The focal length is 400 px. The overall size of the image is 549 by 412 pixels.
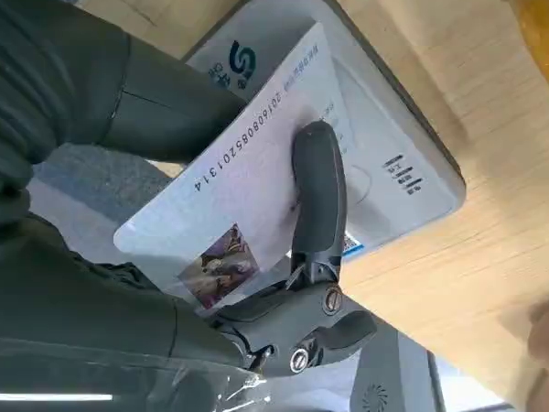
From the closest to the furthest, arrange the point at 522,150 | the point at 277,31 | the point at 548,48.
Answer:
the point at 548,48, the point at 277,31, the point at 522,150

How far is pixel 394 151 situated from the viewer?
0.525ft

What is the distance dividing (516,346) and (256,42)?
1.200ft

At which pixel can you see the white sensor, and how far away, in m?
(356, 142), 0.158 m

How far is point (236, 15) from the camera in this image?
0.449 feet

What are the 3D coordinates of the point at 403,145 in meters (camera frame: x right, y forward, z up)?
(0.052, 0.157, 0.025)

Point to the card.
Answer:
(236, 207)

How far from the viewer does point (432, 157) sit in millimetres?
164

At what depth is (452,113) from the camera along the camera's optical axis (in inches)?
7.12

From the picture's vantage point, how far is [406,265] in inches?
10.44

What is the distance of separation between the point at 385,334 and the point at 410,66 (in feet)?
3.689

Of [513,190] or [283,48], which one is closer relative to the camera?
[283,48]

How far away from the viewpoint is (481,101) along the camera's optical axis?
0.175 meters

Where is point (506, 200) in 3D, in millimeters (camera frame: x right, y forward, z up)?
(134, 218, 3)

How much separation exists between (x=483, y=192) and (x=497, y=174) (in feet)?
0.046

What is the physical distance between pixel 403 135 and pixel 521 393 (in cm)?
44.9

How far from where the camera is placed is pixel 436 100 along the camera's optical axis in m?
0.177

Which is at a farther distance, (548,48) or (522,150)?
(522,150)

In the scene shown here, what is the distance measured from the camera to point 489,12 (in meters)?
0.148
